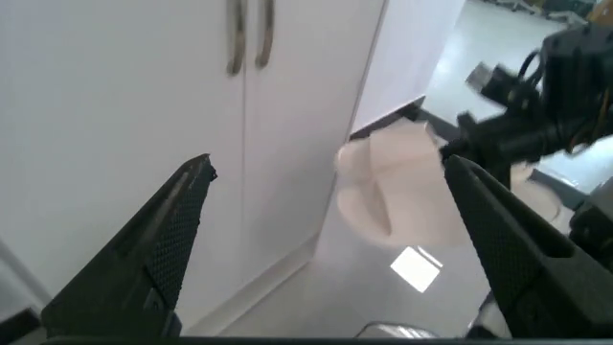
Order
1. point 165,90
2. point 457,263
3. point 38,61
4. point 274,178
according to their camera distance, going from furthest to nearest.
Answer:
point 457,263 → point 274,178 → point 165,90 → point 38,61

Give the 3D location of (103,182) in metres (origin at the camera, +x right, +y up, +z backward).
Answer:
(-0.168, -0.004, -0.261)

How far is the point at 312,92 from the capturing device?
0.417 metres

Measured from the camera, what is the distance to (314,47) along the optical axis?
37.4 centimetres

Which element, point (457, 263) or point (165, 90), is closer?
point (165, 90)

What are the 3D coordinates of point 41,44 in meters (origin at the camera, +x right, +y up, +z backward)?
(-0.157, 0.079, -0.185)

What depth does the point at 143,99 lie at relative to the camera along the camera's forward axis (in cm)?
24.9

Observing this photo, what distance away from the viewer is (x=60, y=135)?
8.57 inches

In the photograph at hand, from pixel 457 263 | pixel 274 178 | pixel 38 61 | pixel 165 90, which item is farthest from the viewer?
pixel 457 263

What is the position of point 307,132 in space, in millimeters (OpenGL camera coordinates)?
(4, 66, -464)

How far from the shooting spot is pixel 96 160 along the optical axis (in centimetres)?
24.6

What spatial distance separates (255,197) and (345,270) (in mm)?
485

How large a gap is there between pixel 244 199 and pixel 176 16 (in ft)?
0.821

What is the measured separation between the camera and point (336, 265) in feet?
2.782

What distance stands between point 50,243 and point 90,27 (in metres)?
0.175

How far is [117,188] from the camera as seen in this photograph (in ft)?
0.894

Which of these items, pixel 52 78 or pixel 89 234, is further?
pixel 89 234

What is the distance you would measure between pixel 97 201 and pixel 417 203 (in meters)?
0.326

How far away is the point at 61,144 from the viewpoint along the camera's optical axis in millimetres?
221

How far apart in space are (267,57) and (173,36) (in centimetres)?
10.4

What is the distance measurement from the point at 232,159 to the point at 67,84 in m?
0.183

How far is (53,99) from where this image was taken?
0.667 ft
